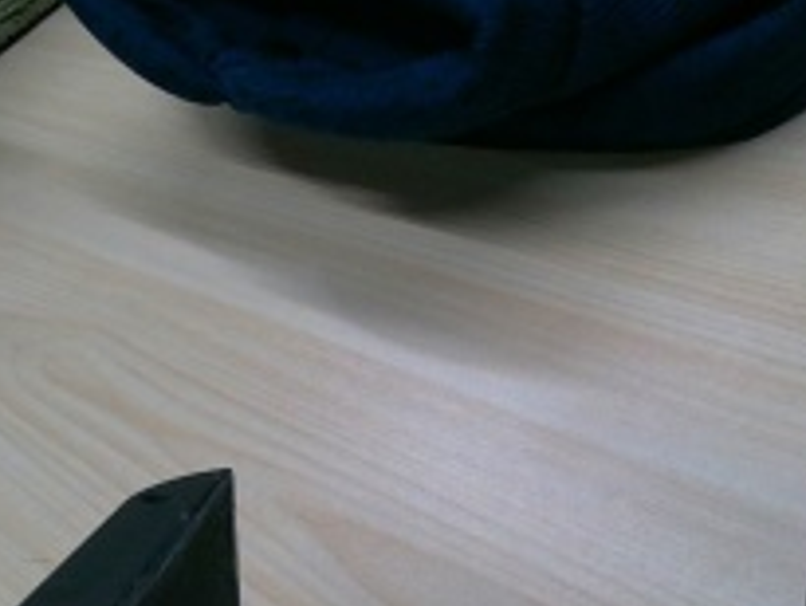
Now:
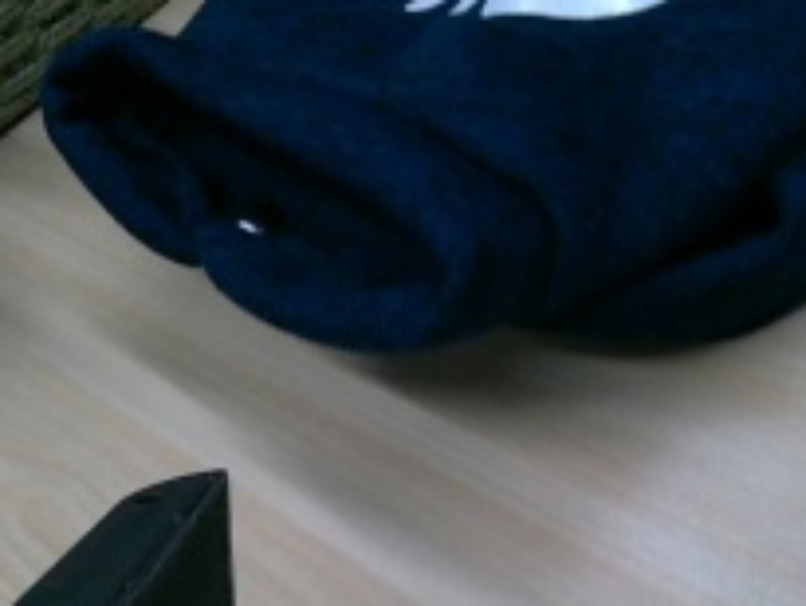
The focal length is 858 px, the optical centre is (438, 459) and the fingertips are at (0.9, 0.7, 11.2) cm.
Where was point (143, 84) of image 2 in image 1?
out of view
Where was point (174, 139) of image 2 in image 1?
out of view
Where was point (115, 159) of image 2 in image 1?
[129, 5]
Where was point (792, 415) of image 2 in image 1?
out of view
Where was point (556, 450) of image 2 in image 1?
[579, 250]
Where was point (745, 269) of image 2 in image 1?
[757, 45]
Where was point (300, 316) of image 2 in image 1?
[331, 101]
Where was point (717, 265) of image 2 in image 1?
[731, 42]
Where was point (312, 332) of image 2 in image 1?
[342, 122]
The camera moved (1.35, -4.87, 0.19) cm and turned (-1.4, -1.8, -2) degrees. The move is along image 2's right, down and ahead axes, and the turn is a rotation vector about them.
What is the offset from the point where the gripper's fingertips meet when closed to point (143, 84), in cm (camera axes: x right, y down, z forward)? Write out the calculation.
Same point in image 1: out of view, so can't triangulate
Depth ≈ 21.9 cm
Right of the camera = (x - centre x) * depth / focal length = (143 - 438) * 21.9 / 858 = -7.5 cm
Down from the camera = (y - centre y) * depth / focal length = (84 - 459) * 21.9 / 858 = -9.6 cm
Offset = (right, down, depth) - fingertips = (-7.5, -9.6, 21.9) - (0.9, 0.7, 11.2) = (-8.4, -10.3, 10.7) cm
If I closed now, would that point be between the fingertips? no
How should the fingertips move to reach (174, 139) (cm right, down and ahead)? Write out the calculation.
Same point in image 1: out of view, so can't triangulate
Depth ≈ 21.8 cm
Right of the camera = (x - centre x) * depth / focal length = (174 - 438) * 21.8 / 858 = -6.7 cm
Down from the camera = (y - centre y) * depth / focal length = (139 - 459) * 21.8 / 858 = -8.1 cm
Offset = (right, down, depth) - fingertips = (-6.7, -8.1, 21.8) - (0.9, 0.7, 11.2) = (-7.6, -8.8, 10.6) cm
If I closed now, would that point be between the fingertips? no
